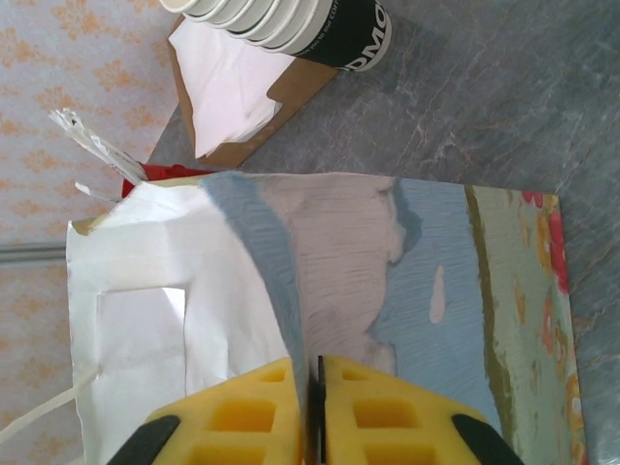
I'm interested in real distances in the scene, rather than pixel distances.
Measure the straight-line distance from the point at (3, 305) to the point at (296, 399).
about 0.951 m

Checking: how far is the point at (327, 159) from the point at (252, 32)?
about 0.165 m

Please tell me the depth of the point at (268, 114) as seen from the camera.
about 0.416 m

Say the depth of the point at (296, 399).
about 0.069 m

